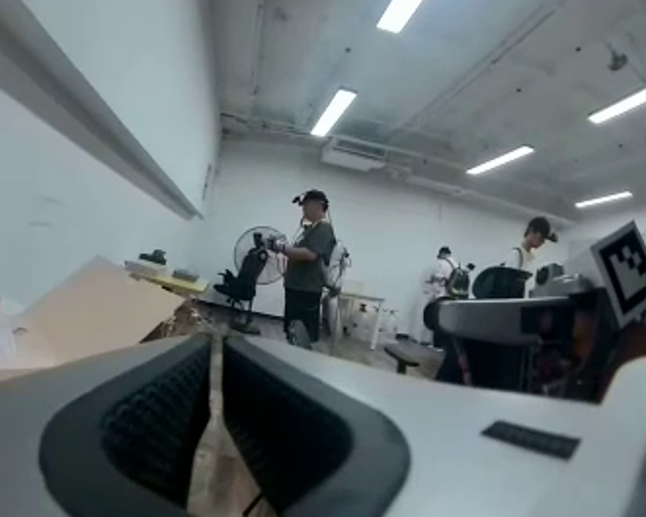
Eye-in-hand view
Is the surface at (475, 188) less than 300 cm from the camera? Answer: no
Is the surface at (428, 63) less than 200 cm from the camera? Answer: no
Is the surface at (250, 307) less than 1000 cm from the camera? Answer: yes
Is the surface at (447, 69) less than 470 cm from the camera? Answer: yes
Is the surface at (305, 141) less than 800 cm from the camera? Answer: yes
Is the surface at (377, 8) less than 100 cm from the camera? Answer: no
